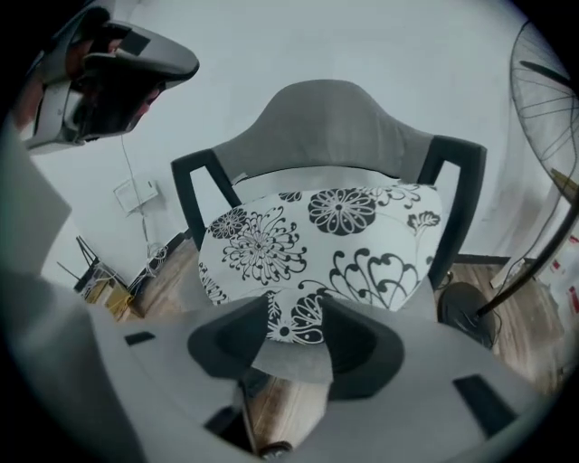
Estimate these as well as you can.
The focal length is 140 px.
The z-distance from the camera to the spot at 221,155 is 30 cm.
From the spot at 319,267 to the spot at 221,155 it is 35 cm.
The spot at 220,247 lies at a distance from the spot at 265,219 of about 9 cm.
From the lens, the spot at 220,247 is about 22 cm away.
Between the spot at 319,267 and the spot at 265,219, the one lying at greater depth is the spot at 265,219.
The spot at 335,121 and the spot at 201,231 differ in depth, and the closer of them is the spot at 201,231.
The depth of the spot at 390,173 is 27 cm.
